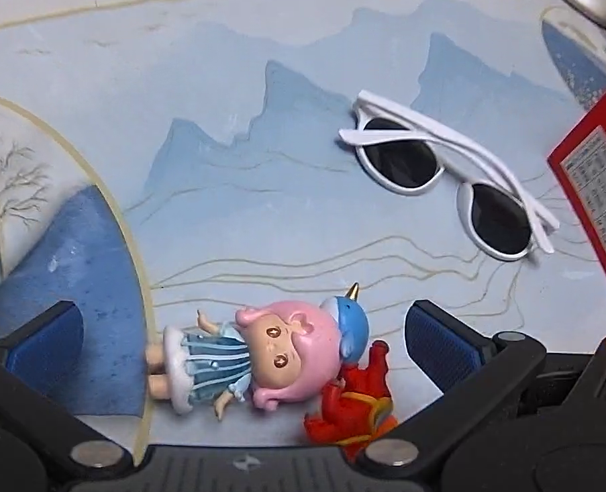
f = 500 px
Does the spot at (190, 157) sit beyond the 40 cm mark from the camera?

Nope.

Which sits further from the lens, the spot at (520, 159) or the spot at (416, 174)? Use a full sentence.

Looking at the spot at (416, 174) and the spot at (520, 159), the one further back is the spot at (520, 159).

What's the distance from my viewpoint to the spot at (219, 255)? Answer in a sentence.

The distance from the camera to the spot at (219, 255) comes out to 19.9 cm.

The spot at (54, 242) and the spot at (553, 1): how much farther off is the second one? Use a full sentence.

With the spot at (54, 242) set to zero depth, the spot at (553, 1) sits at 26.8 cm.

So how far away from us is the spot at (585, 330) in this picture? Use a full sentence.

Along the camera's viewing axis, the spot at (585, 330) is 24.1 cm out.

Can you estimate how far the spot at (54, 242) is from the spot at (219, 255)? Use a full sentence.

The distance separating the spot at (219, 255) and the spot at (54, 242) is roughly 6.6 cm.

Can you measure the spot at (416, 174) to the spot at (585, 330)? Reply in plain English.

Straight-line distance, the spot at (416, 174) to the spot at (585, 330): 12.9 cm.

